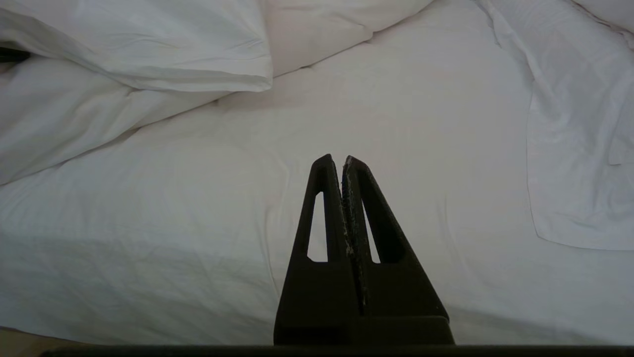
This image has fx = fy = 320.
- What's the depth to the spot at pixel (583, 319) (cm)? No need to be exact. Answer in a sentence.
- The camera is 27 cm from the spot at pixel (583, 319).
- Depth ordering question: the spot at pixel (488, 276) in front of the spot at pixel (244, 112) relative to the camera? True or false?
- true
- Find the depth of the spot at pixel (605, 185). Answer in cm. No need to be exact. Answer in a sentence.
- The camera is 34 cm from the spot at pixel (605, 185).
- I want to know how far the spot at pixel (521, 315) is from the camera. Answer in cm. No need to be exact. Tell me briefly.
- 28 cm from the camera.
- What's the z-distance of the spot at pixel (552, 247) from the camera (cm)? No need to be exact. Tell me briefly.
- Depth: 31 cm.
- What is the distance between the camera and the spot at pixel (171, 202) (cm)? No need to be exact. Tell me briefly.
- Close to 36 cm.
